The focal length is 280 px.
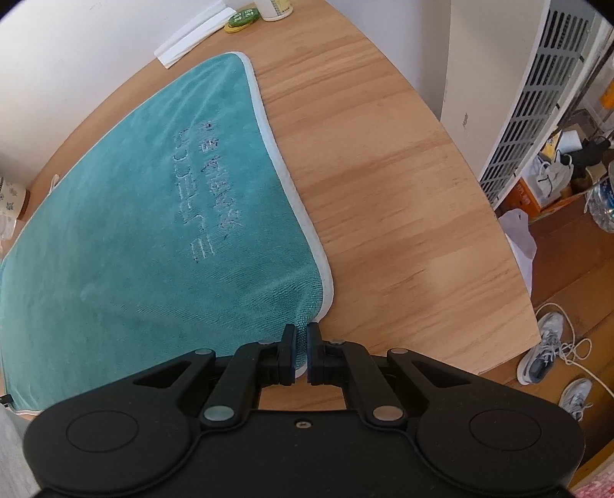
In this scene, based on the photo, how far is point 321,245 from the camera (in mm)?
185

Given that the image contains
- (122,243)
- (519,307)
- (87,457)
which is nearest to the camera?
(87,457)

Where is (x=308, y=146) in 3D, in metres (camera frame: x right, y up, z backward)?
(0.007, 0.087, -0.204)

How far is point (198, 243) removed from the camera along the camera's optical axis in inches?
8.28

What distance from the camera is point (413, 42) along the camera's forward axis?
0.408 m

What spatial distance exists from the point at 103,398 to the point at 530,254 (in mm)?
747

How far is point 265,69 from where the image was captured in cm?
23.7

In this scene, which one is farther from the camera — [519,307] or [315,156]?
[315,156]

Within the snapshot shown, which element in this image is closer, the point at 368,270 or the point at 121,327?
the point at 368,270

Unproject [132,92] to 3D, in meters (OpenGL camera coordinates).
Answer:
(-0.240, 0.247, -0.311)

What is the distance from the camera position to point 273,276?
18.7 centimetres

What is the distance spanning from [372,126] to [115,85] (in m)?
0.415

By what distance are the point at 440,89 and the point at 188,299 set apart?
2.354 feet

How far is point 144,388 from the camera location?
61 mm

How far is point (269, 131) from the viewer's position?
21.4 cm

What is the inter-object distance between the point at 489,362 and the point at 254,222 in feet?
0.601

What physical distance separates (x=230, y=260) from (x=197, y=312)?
46 mm

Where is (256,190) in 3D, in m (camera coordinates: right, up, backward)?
(-0.030, 0.053, -0.204)

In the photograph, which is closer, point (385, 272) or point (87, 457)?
point (87, 457)

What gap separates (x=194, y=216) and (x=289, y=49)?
19.5 cm

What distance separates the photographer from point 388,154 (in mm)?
184

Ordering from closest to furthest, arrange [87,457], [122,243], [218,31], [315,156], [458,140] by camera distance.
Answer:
[87,457]
[315,156]
[122,243]
[218,31]
[458,140]

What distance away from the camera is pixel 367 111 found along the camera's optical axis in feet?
0.640
